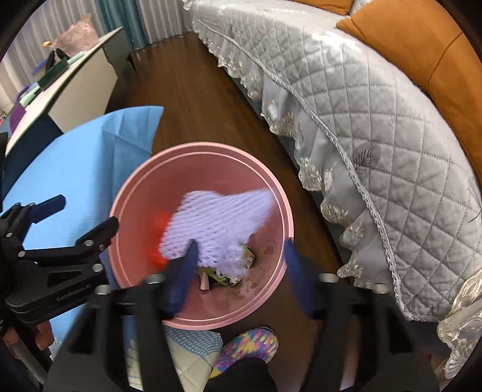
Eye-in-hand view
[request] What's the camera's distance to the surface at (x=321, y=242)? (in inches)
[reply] 18.2 inches
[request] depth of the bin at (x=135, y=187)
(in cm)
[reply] 24.9 centimetres
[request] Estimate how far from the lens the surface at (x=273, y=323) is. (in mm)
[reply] 385 millimetres
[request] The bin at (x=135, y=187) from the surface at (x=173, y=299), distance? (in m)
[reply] 0.231 metres
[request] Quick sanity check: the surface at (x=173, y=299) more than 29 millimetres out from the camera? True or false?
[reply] true
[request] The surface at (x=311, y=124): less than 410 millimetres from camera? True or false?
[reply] true
